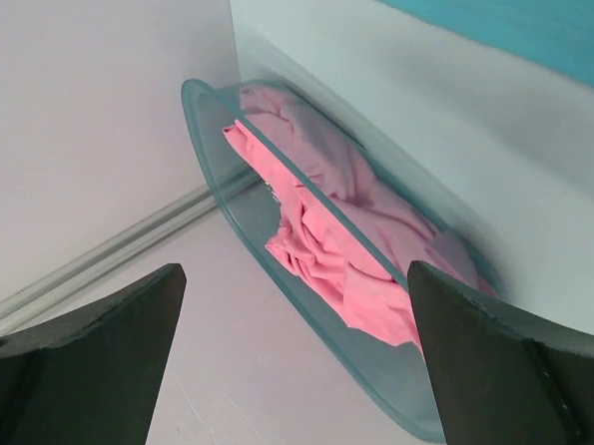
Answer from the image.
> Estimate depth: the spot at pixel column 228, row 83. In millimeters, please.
~426 millimeters.
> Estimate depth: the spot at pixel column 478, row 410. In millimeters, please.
~94 millimeters.
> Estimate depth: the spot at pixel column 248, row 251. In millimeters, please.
~508 millimeters.
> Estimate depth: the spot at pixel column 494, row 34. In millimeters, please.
~178 millimeters.
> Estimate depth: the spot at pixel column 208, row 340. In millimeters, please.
~444 millimeters.
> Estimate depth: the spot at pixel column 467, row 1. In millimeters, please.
~180 millimeters.
